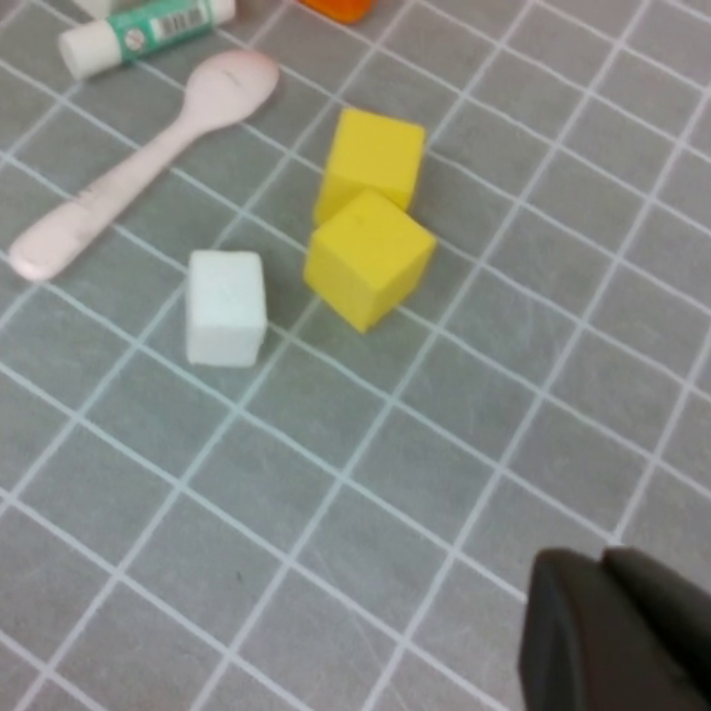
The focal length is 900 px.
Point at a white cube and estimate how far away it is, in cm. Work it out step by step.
Location: (225, 280)
Edge pixels: (227, 252), (227, 366)
Span in the image = 366 - 252 = 114 px
Physical span: about 4.6 cm
Distance from the camera = focal length * physical span / span in the image = 900 * 4.6 / 114 = 36.3 cm
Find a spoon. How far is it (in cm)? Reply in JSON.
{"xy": [231, 85], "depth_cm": 41.0}
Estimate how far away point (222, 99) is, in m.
0.408
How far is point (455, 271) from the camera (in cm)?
39.6
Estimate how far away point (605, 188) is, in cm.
42.4
